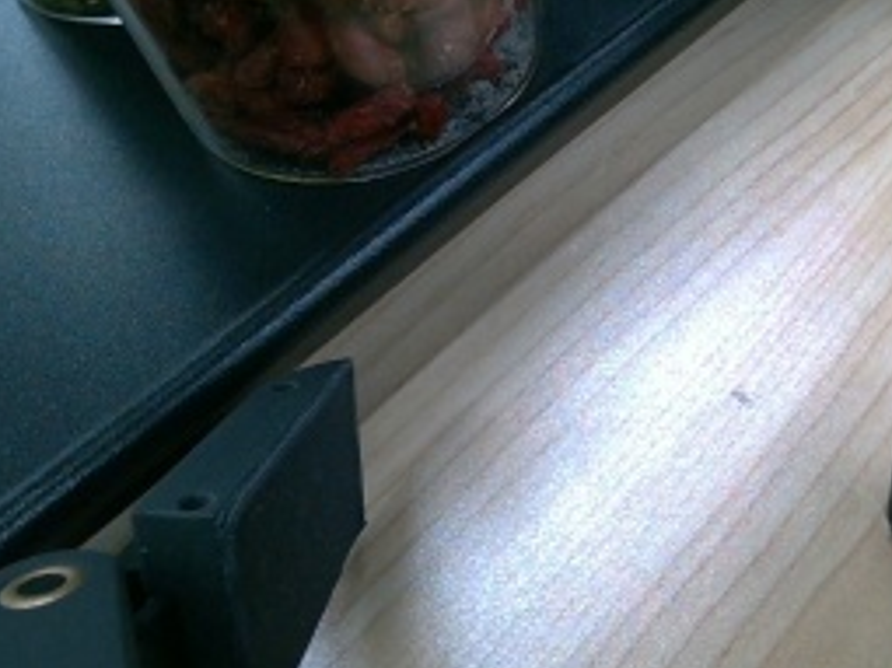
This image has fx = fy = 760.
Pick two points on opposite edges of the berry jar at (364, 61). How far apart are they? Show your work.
Actual span ≈ 5.9 cm
Endpoints: (148, 61), (533, 61)
Apparent span = 533 − 148 = 385 px
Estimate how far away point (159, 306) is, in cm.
11.4
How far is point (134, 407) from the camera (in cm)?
9.6
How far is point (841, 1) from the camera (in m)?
0.16
